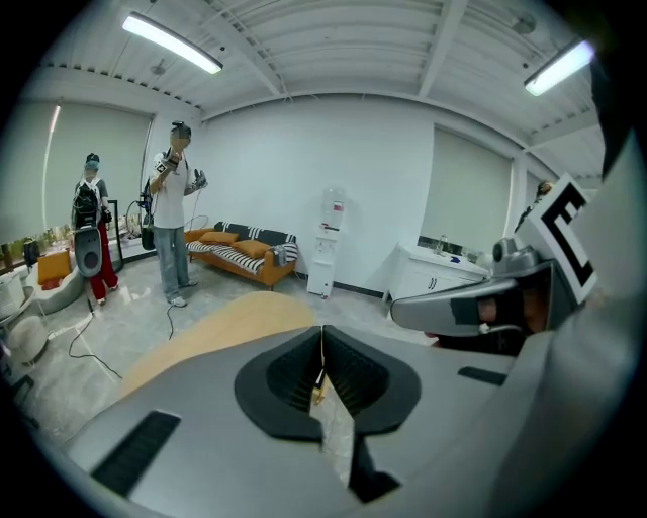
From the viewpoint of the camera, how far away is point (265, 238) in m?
2.12

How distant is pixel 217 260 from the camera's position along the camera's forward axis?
5.726 feet

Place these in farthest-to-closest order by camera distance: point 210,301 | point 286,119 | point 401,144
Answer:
point 286,119, point 401,144, point 210,301

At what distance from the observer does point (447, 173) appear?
1.53m

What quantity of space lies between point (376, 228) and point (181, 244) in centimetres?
223.2

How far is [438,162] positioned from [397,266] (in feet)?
4.90

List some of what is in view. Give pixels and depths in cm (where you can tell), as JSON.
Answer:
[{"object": "orange sofa", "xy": [240, 253], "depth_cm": 173.6}, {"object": "water dispenser", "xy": [329, 238]}]

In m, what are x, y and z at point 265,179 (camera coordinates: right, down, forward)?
(-0.822, -1.110, 2.014)

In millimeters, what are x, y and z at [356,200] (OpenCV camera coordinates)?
(428, -684, 1812)

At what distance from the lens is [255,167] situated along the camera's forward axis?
200.6cm

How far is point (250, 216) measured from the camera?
2.21 metres

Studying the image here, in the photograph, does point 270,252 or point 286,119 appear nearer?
point 270,252

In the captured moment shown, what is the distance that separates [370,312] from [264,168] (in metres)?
2.41

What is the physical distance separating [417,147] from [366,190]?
0.88m

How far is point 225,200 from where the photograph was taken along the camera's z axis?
2254mm

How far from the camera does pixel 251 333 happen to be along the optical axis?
0.62 meters

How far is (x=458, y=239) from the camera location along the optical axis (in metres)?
1.71

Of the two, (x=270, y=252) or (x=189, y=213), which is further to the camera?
(x=189, y=213)
